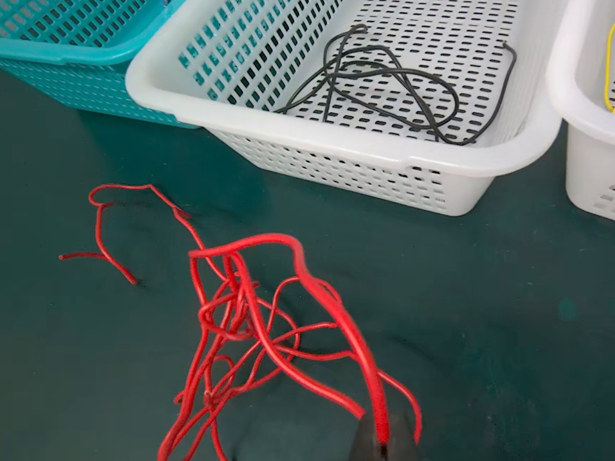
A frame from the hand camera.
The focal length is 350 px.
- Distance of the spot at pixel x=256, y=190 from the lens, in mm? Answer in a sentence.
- Seen from the camera, the spot at pixel x=256, y=190 lies at a depth of 321mm.
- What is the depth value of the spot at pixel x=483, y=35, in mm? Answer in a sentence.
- Measured from the camera, the spot at pixel x=483, y=35 is 321mm away.
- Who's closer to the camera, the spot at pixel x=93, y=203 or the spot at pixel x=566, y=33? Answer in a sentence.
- The spot at pixel x=93, y=203 and the spot at pixel x=566, y=33 differ in depth, and the closer of them is the spot at pixel x=566, y=33.
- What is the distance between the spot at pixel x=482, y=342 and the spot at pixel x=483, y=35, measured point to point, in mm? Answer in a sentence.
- As the crow flies, the spot at pixel x=482, y=342 to the spot at pixel x=483, y=35 is 281mm.
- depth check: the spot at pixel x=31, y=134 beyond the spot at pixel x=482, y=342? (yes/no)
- Yes.
